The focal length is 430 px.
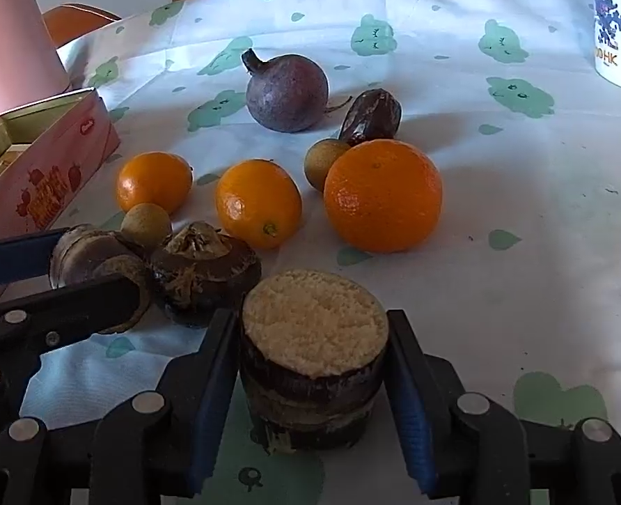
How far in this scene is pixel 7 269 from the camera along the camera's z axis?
0.468 ft

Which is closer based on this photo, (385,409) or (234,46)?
(385,409)

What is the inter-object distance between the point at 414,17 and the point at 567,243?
298mm

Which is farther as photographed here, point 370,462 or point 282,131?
point 282,131

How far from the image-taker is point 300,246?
0.183 meters

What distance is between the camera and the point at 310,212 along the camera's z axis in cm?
19.9

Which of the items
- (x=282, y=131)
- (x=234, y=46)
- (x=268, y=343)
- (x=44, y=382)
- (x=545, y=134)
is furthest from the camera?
(x=234, y=46)

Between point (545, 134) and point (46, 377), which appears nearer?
point (46, 377)

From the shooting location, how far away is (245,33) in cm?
40.3

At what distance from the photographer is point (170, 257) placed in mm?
149

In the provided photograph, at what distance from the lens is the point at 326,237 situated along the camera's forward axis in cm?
18.5

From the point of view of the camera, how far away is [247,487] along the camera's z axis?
0.112m

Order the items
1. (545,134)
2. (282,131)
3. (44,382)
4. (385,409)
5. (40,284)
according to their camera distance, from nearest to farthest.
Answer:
(385,409), (44,382), (40,284), (545,134), (282,131)

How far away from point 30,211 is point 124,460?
213mm

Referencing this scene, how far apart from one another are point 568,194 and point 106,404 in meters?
0.216

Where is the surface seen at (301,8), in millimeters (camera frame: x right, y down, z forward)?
(-9, -250, 390)

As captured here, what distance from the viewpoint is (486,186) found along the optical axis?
0.624ft

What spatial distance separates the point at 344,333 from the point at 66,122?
0.243 m

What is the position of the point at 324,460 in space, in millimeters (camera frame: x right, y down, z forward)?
(4, 61, 115)

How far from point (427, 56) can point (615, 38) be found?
164 millimetres

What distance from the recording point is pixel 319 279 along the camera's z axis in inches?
4.53

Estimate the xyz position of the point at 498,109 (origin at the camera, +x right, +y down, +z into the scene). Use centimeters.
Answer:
(12.0, -8.8, 24.1)

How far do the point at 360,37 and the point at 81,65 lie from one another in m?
0.361
